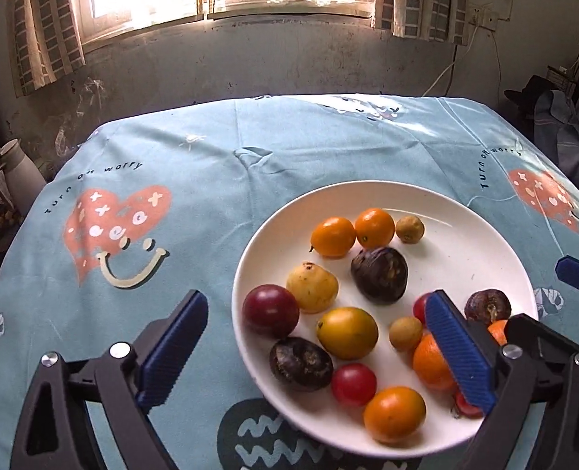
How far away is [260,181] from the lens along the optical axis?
311 mm

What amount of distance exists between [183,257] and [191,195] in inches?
3.16

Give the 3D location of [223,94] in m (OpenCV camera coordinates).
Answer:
(-0.238, -0.480, 0.887)

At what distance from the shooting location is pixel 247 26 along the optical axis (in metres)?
0.719

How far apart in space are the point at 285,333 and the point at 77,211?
0.969 ft

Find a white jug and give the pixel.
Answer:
[14,173]

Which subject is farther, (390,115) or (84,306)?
(390,115)

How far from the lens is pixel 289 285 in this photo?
20.8 cm

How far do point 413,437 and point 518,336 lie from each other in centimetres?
9.6

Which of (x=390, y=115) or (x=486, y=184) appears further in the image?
(x=390, y=115)

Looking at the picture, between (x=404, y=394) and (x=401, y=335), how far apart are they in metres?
0.050

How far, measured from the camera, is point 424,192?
27.1 cm

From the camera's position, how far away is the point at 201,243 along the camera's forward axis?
0.260m

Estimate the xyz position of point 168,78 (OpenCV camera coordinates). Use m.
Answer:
(-0.428, -0.523, 0.805)

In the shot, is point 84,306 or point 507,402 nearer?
point 507,402

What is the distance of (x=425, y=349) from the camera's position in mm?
163

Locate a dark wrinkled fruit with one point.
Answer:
[379,274]

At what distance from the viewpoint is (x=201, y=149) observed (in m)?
0.360

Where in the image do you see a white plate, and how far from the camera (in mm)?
[478, 234], 239 mm

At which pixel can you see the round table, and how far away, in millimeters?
(232, 150), 352 millimeters

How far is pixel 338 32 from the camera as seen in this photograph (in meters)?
0.756
